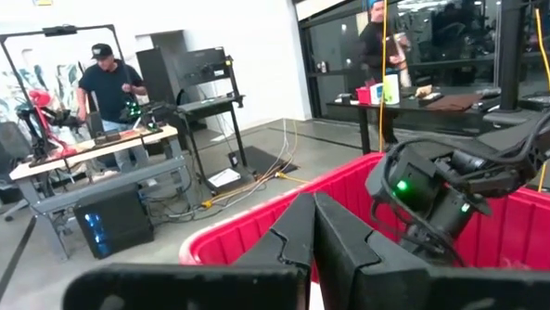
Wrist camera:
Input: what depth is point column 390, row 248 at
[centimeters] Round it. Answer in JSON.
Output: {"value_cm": 6}
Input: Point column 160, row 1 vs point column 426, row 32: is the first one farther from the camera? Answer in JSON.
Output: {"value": true}
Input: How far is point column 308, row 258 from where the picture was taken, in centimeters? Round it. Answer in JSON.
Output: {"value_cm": 6}
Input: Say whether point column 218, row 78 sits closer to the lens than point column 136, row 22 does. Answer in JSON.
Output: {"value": true}
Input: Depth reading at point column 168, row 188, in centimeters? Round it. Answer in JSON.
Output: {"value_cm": 301}
